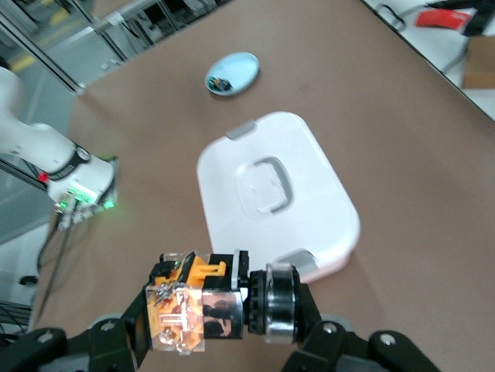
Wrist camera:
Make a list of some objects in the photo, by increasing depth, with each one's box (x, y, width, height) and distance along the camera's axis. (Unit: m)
1. small black metal part: [203, 253, 30, 39]; 0.127 m
2. small black metal part: [244, 270, 22, 65]; 0.129 m
3. small black metal part: [148, 260, 27, 24]; 0.133 m
4. small black metal part: [177, 252, 19, 31]; 0.135 m
5. small black metal part: [238, 250, 11, 38]; 0.138 m
6. white plastic container: [197, 112, 163, 170]; 0.528 m
7. brown cardboard box: [463, 36, 32, 52]; 0.647 m
8. light blue oval dish: [205, 52, 55, 44]; 0.995 m

